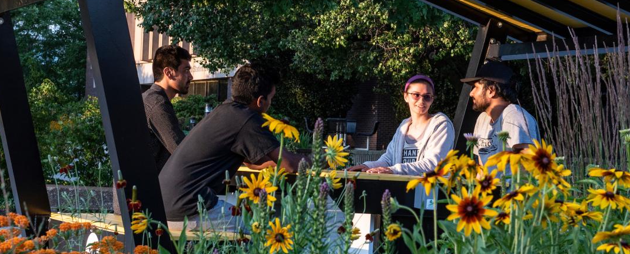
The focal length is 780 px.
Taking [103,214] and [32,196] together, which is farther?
[32,196]

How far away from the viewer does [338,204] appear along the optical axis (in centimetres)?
268

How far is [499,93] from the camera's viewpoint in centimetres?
512

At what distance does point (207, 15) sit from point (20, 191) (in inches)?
660

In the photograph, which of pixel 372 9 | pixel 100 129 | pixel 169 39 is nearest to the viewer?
pixel 100 129

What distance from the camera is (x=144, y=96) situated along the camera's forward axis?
452 cm

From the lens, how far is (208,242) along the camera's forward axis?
8.35 feet

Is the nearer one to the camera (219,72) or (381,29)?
(381,29)

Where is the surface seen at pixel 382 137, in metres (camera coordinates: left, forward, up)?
(-2.29, 26.72, -0.36)

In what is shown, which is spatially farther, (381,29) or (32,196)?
(381,29)

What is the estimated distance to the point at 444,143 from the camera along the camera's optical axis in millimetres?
4635

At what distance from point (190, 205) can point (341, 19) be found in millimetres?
17095

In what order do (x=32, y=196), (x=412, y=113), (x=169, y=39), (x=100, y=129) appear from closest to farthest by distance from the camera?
1. (x=32, y=196)
2. (x=412, y=113)
3. (x=100, y=129)
4. (x=169, y=39)

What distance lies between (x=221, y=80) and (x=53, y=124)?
2107 cm

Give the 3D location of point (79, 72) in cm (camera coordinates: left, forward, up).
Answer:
(1178, 3900, 274)

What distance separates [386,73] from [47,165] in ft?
41.1

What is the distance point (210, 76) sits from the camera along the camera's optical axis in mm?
32687

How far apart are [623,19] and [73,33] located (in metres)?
35.1

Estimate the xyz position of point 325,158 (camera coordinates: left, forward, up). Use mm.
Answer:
(-31, 2245, -89)

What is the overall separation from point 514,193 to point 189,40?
19.9m

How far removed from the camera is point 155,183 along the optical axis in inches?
114

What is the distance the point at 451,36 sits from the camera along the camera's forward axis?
1921 centimetres

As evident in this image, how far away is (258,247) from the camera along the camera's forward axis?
1970 millimetres
